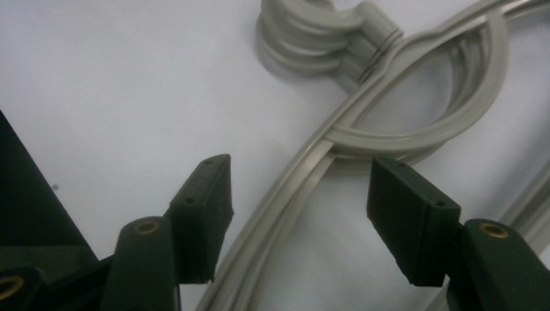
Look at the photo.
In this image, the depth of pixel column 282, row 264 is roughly 14.4 centimetres.
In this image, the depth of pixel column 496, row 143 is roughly 17.0 centimetres.
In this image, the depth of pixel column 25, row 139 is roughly 15.5 centimetres.
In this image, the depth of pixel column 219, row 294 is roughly 13.2 centimetres.
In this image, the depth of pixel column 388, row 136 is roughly 13.9 centimetres.
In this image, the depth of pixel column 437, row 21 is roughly 19.3 centimetres.
